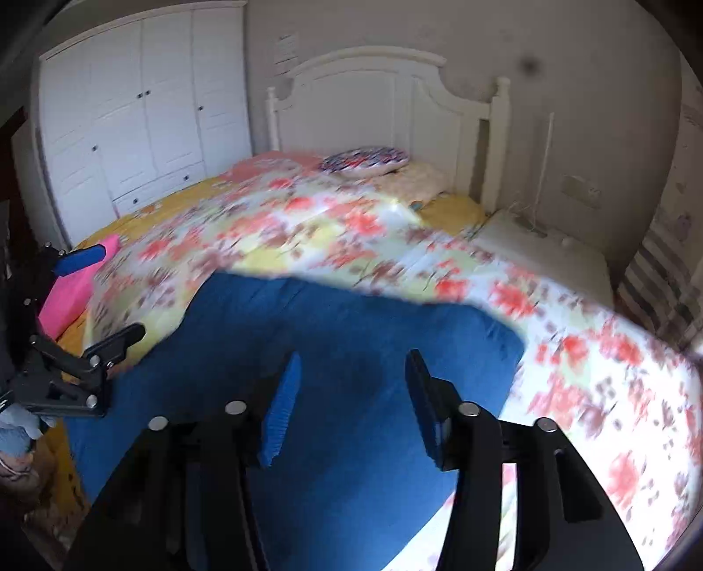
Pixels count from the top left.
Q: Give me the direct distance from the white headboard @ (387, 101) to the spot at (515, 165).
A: 64.1 cm
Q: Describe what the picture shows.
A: Black gripper jaws are held over a dark blue piece of fabric on a bed with floral bedding, with a white headboard and a white wardrobe behind.
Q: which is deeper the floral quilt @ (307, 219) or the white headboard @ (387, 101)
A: the white headboard
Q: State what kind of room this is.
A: It is a bedroom.
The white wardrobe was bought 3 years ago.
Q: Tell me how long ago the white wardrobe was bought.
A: 3 years ago
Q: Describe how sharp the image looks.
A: The image is rather soft and slightly blurry.
